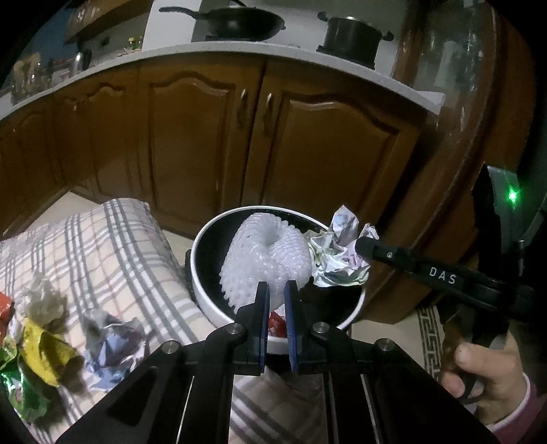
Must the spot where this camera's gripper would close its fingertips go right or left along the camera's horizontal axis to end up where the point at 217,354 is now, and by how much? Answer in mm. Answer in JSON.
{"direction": "left", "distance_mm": 19}

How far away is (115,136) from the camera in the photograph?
0.61 meters

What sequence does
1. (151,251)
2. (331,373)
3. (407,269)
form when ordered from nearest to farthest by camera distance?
(331,373) → (407,269) → (151,251)

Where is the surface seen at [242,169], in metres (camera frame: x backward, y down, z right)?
(-0.625, -0.194, -0.104)

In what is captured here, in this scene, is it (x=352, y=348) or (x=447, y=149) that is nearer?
(x=352, y=348)

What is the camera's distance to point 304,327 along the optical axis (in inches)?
3.06

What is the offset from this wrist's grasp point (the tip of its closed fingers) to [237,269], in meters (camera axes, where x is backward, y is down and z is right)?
(-0.021, -0.009, -0.028)

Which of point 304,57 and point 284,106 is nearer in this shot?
point 304,57

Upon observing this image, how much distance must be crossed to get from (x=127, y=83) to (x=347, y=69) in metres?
0.71

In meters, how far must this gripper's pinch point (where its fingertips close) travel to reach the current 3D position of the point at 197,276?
0.09

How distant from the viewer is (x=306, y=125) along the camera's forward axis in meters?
0.52

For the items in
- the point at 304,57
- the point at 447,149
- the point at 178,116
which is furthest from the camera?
the point at 178,116

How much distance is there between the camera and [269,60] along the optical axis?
41.0cm

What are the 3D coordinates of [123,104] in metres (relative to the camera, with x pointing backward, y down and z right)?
(-0.520, -0.473, -0.559)

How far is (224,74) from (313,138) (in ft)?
1.00

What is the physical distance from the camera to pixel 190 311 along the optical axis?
175 millimetres

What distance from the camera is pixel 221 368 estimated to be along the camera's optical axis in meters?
0.05

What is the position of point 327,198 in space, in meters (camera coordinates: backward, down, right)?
(-0.646, -0.110, 0.156)

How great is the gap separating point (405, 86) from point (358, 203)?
0.39 meters

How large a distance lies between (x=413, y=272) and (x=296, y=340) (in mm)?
104

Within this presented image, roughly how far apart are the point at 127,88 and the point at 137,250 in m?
0.70

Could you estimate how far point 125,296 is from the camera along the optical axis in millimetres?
170

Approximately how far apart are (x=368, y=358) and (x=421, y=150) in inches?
30.53

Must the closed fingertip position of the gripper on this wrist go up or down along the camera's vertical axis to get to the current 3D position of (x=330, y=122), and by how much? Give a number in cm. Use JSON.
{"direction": "up", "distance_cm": 32.9}

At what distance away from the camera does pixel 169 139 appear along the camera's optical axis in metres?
0.60

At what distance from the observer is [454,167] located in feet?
1.31

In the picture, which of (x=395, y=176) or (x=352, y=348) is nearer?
(x=352, y=348)
